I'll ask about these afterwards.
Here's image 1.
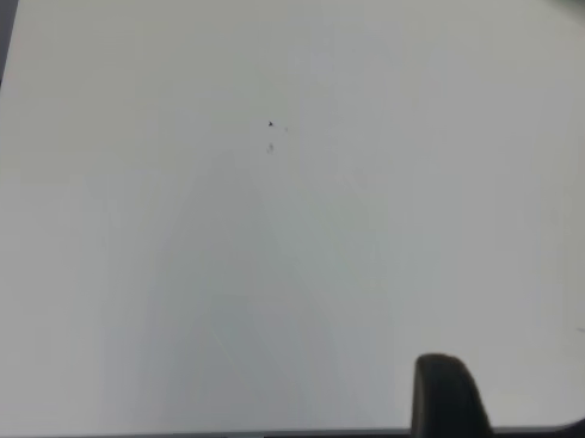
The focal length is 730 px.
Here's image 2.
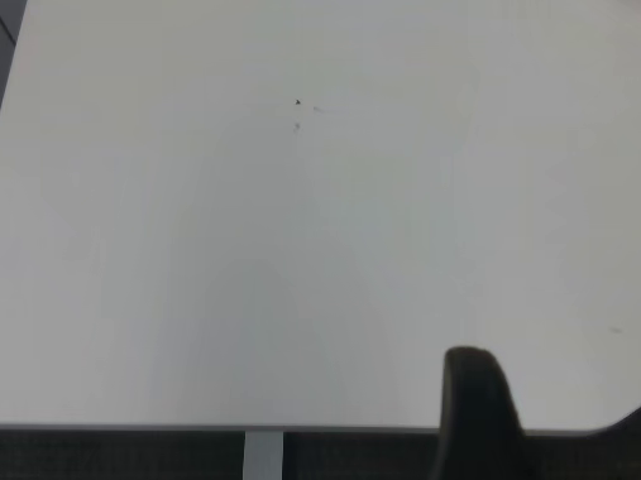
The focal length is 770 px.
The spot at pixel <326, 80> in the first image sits 58.9 centimetres from the camera.
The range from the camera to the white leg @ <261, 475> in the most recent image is 124.2 centimetres.
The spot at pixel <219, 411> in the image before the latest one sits 47.3 centimetres from the camera.
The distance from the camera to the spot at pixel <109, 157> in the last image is 56.1 centimetres.
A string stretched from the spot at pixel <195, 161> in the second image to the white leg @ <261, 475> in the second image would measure 81.1 centimetres.
